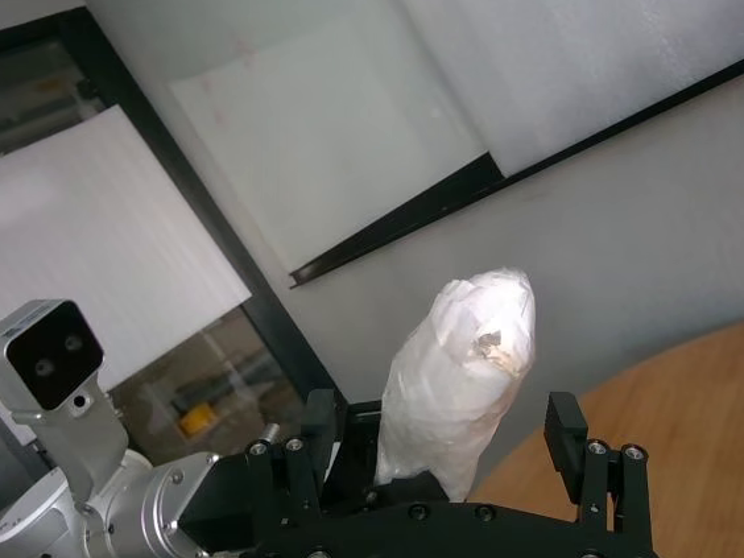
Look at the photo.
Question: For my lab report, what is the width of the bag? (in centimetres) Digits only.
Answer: 4.4

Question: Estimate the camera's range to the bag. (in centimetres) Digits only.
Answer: 17.2

